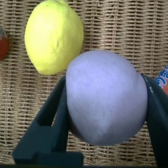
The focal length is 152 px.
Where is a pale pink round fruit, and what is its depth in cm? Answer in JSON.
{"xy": [105, 102], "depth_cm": 9.1}
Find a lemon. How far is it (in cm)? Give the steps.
Position in the image: (53, 38)
Edge pixels: (24, 37), (83, 37)
Apparent size = 83 - 24 = 59 px
Real size ≈ 6.5 cm
Depth = focal length × real size / apparent size = 152 × 6.5 / 59 = 16.7 cm
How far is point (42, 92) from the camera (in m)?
0.213
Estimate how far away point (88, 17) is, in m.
0.218
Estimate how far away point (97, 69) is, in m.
0.099
